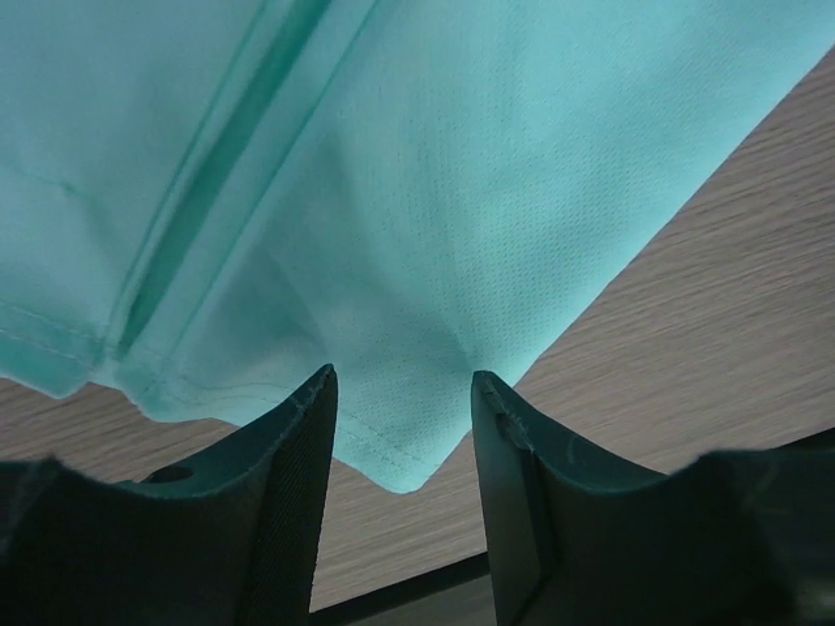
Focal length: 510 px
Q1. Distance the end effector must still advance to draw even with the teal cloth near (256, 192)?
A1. That'd be 0.025 m.

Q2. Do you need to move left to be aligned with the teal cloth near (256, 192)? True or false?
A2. True.

